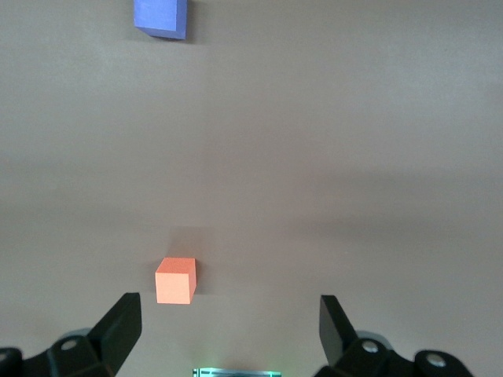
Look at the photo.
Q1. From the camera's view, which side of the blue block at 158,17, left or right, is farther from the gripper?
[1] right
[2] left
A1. 2

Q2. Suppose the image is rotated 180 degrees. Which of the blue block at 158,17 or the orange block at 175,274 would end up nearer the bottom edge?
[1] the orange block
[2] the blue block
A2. 2

